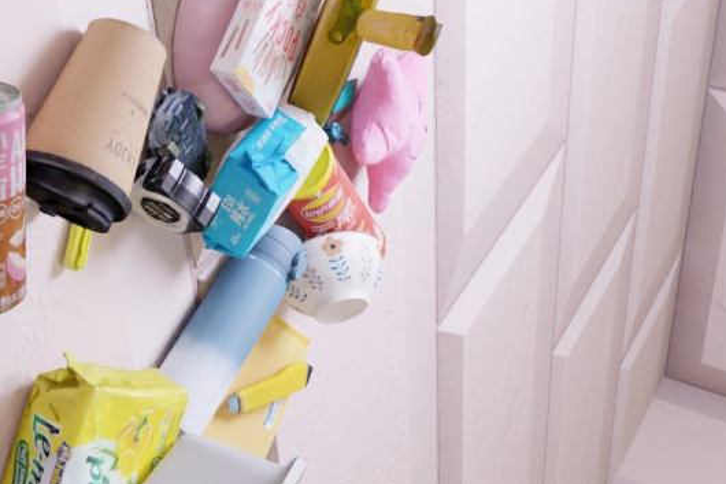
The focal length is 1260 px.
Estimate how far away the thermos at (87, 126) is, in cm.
87.7
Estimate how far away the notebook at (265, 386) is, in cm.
128.0
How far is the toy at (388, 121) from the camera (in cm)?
132.6
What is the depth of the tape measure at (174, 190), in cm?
99.9
